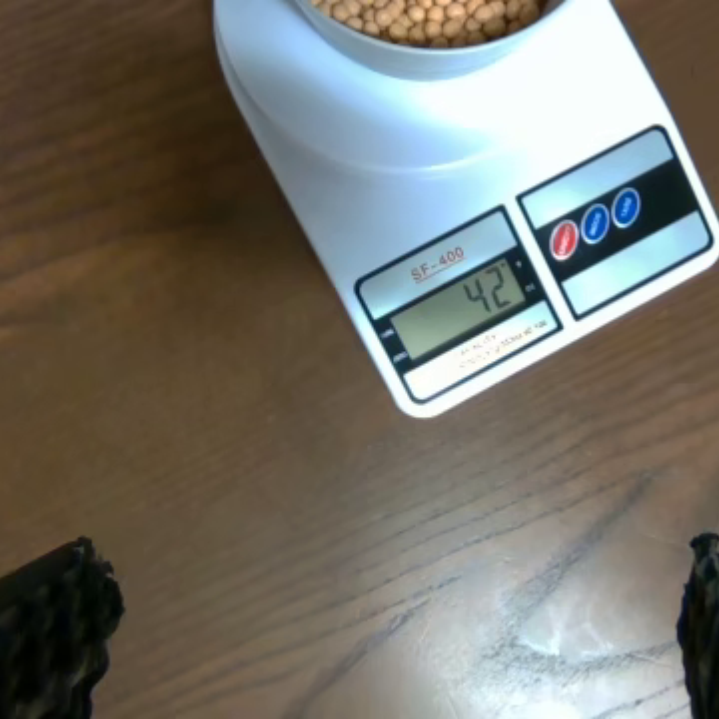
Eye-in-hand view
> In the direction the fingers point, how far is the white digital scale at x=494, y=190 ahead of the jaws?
7.4in
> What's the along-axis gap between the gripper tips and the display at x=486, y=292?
6.8in
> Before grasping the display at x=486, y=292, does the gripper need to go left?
No
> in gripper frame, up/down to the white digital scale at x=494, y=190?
Up 0.8in
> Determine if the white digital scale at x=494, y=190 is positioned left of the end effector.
No
